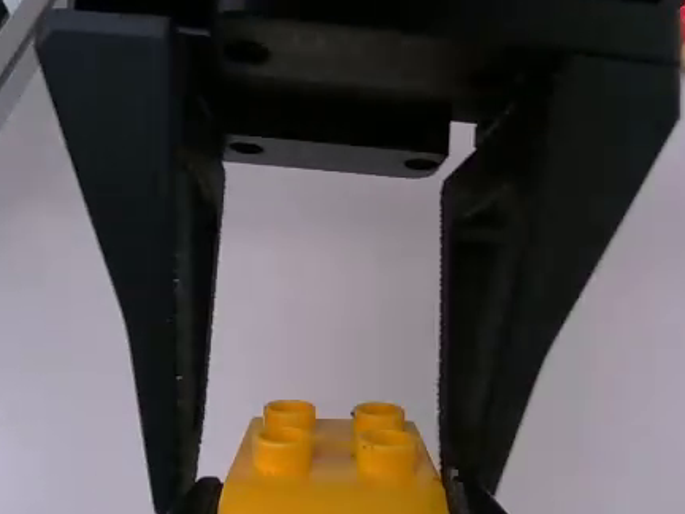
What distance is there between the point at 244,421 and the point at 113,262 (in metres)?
0.206

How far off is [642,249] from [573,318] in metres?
0.056

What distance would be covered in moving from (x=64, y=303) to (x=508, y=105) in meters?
0.288

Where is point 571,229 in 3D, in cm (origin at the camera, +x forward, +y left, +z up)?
(9.6, -3.5, 0.4)

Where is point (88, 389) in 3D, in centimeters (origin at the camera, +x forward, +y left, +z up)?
(29.9, 12.5, -6.5)

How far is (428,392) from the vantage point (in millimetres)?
283

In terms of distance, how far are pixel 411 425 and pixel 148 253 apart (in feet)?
0.181

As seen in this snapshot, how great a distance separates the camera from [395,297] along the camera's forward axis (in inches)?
12.34

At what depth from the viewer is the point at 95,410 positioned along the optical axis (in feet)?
0.961

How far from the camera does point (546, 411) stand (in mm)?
273

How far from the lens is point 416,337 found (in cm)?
30.0

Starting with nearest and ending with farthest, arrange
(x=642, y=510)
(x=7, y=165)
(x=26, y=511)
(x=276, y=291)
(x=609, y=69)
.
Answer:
(x=609, y=69), (x=642, y=510), (x=26, y=511), (x=276, y=291), (x=7, y=165)

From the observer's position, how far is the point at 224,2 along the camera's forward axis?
0.087 meters

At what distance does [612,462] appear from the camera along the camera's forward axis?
25.8 centimetres

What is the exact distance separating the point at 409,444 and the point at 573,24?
0.066 m

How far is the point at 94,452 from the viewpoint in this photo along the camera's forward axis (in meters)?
0.280

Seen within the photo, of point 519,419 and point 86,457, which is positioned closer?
point 519,419

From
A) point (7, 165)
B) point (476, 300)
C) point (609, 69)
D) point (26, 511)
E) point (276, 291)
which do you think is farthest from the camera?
point (7, 165)

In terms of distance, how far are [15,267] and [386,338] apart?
8.48 inches

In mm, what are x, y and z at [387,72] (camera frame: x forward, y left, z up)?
(103, -7, 30)

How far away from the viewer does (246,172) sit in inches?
14.67

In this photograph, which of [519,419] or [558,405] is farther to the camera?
[558,405]

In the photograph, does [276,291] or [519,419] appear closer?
[519,419]
